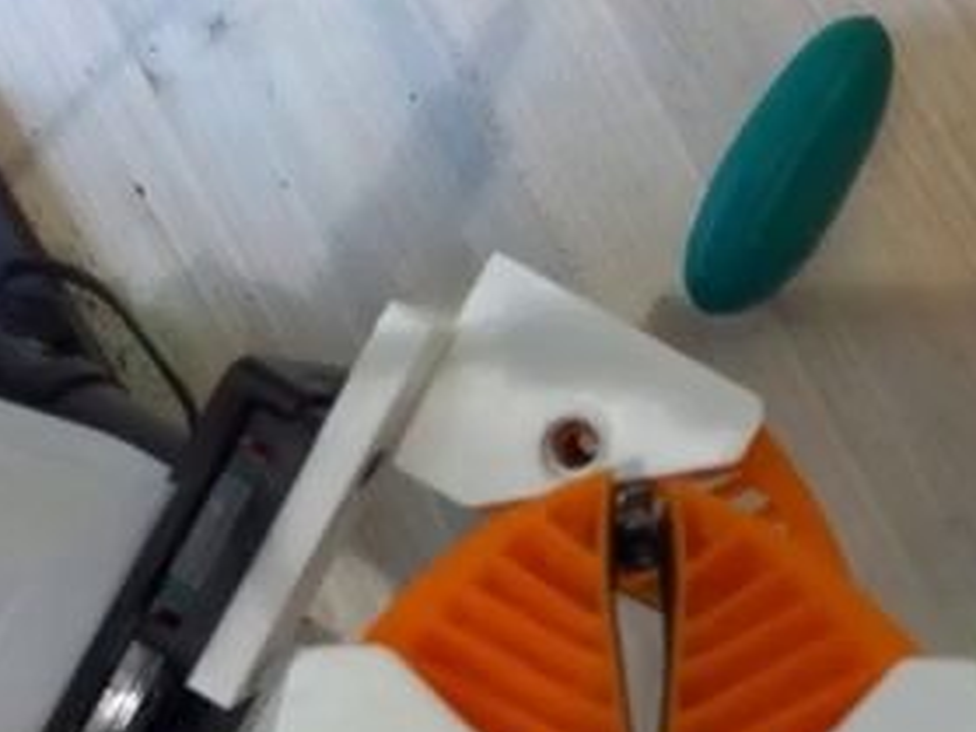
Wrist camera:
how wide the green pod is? 1.3 inches
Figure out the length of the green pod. 3.5 inches
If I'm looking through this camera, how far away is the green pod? 13.4 inches
